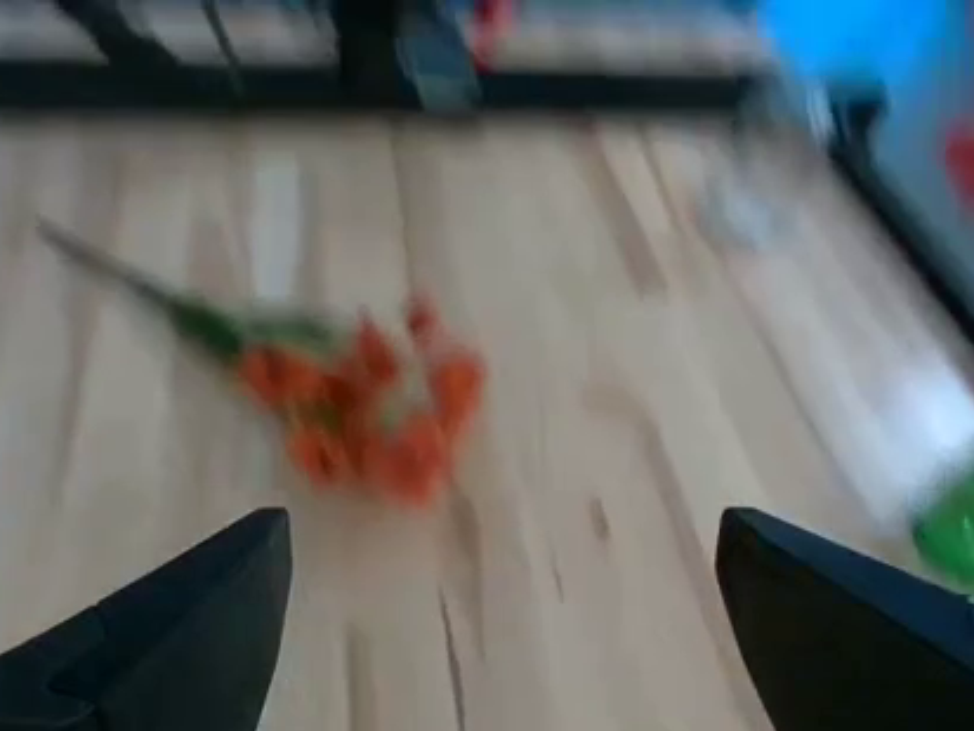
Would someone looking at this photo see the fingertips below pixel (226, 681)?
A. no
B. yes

A

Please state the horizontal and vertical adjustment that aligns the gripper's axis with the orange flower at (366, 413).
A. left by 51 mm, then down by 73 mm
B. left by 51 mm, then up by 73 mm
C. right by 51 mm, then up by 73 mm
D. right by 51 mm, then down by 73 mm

A

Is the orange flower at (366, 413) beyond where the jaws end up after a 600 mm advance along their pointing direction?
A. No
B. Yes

A

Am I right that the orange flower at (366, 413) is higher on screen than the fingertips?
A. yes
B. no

A

